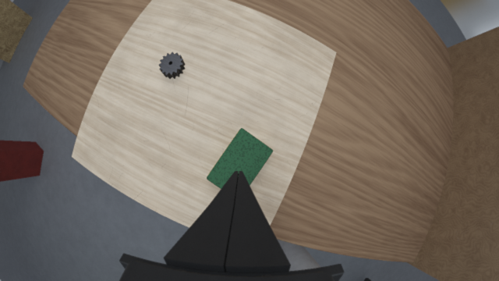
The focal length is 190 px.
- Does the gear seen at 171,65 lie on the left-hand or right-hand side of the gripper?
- left
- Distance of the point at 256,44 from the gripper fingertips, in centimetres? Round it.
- 23 centimetres
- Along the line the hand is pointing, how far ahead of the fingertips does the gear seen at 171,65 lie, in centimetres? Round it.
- 13 centimetres
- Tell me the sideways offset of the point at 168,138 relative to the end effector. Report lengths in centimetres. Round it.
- left 12 centimetres
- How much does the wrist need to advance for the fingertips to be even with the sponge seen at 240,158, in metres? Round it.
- 0.09 metres
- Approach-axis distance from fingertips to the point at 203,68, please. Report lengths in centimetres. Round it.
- 15 centimetres
